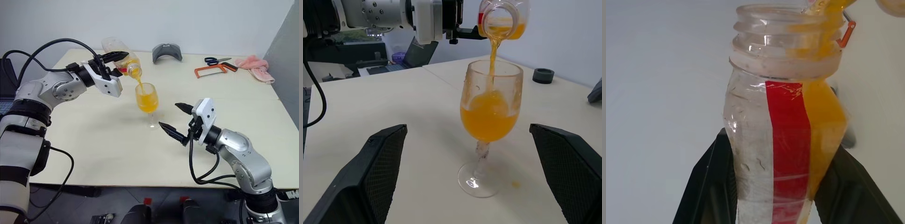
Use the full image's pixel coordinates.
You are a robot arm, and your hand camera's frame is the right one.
A string stretched from the red label strip at column 789, row 154 to the spot at column 733, row 162 would measure 22 mm.
The red label strip at column 789, row 154 appears at a camera distance of 64 mm.
Relative to the camera, the spot at column 799, row 141 sits at a depth of 62 mm.
Looking through the camera, the spot at column 733, row 162 is about 72 mm away.
